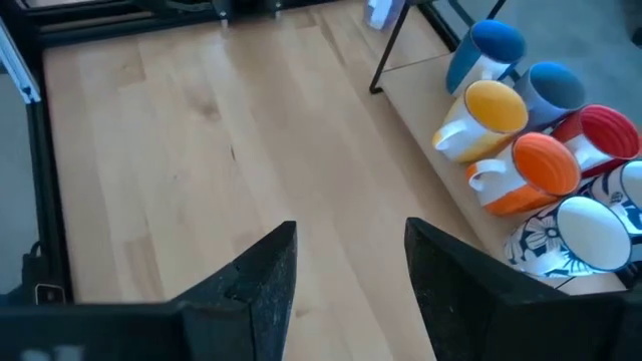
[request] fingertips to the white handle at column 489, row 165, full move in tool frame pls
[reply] It's 19.4 centimetres right, 6.6 centimetres down and 28.1 centimetres forward.
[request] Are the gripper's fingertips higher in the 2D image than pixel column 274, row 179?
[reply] No.
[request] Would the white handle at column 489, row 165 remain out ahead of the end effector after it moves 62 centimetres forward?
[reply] No
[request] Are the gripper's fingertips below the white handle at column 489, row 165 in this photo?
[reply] Yes.
